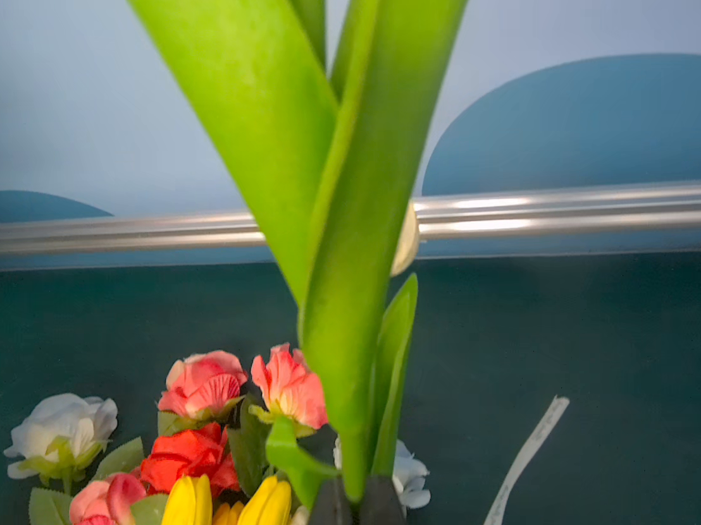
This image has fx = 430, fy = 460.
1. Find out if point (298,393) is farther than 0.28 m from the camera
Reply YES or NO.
YES
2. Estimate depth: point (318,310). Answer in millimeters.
Approximately 71 mm.
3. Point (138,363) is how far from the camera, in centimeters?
About 48.0 cm.
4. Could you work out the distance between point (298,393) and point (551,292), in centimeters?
About 28.3 cm.
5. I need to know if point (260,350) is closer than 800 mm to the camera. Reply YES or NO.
YES
